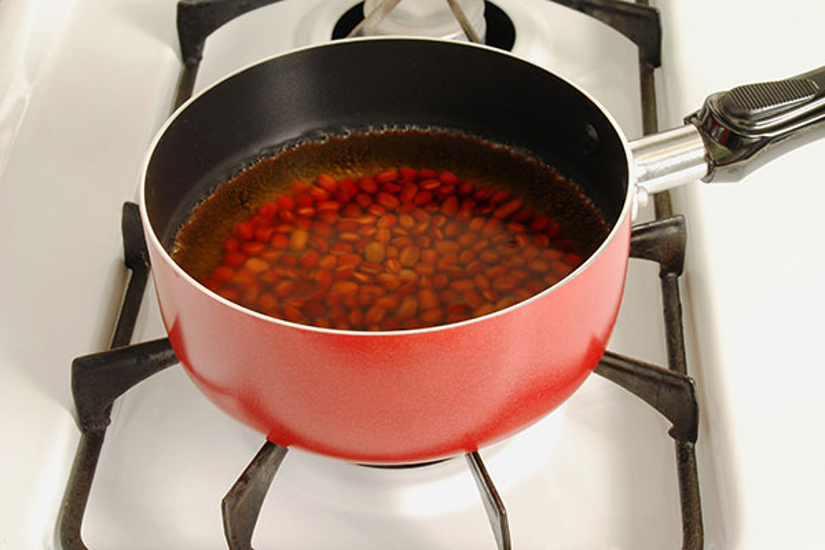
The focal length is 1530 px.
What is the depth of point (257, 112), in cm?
70.1
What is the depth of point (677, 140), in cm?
61.6
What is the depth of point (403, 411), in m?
0.552
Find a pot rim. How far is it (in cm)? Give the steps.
Position in the image: (385, 333)
Edges: (138, 201), (633, 189)
Span in pixels = √((633 - 138)² + (201 - 189)²) = 495 px
Actual span ≈ 18.1 cm
Distance from the camera = focal length × actual span / span in pixels = 1530 × 18.1 / 495 = 55.9 cm
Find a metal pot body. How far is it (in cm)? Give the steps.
Position in the image: (392, 365)
Edges: (149, 241), (623, 270)
Span in pixels = √((623 - 149)² + (270 - 241)²) = 475 px
Actual span ≈ 17.8 cm
Distance from the camera = focal length × actual span / span in pixels = 1530 × 17.8 / 475 = 57.3 cm
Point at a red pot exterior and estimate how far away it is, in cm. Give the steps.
Position in the image: (398, 365)
Edges: (191, 377), (600, 356)
Span in pixels = √((600 - 191)² + (377 - 356)²) = 410 px
Actual span ≈ 14.8 cm
Distance from the camera = focal length × actual span / span in pixels = 1530 × 14.8 / 410 = 55.2 cm
